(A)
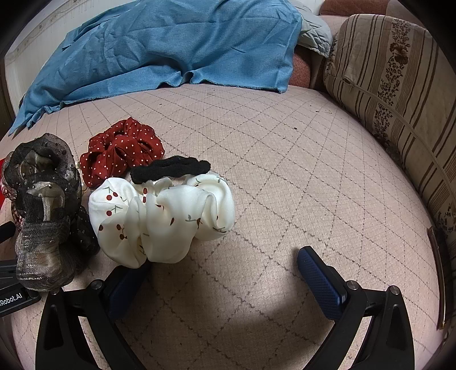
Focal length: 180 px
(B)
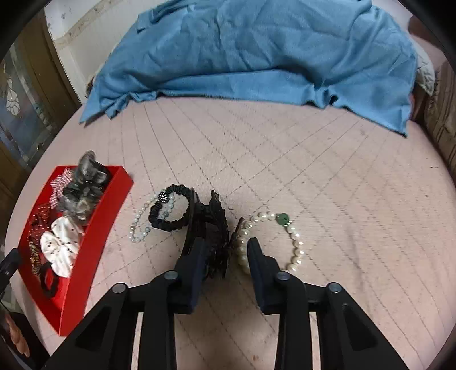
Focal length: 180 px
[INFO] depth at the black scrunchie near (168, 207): 193mm
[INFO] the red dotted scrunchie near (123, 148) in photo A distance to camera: 131mm
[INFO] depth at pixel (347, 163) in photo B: 197mm
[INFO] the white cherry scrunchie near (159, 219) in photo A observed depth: 78mm
